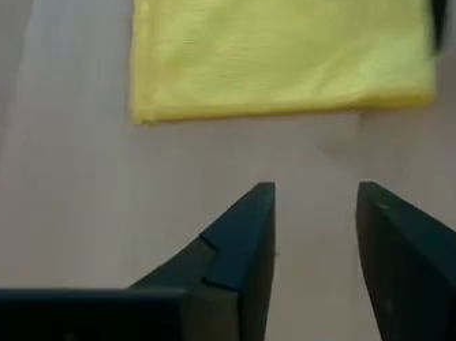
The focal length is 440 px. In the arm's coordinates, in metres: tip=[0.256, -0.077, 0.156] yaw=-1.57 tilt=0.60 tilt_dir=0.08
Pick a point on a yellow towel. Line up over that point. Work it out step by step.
Yellow towel: at (284, 11)
Where the gripper would land: (305, 231)
Error right in the image: about -0.012 m
Error up in the image: about 0.146 m
Image right, in the arm's axes = (cos(yaw), sin(yaw)) = (cos(-1.57), sin(-1.57)) = (0.001, -1.000)
Image up, in the arm's axes = (-sin(yaw), cos(yaw)) = (1.000, 0.001)
Move = error right * image right + error up * image up = -0.012 * (0.001, -1.000) + 0.146 * (1.000, 0.001) = (0.146, 0.012) m
Goal = tip + move = (0.256, -0.077) + (0.146, 0.012) = (0.402, -0.065) m
Distance to move = sqrt(0.146^2 + 0.012^2) = 0.146 m
Lined up before the move (within 0.02 m)? 0.146 >= 0.02, so no
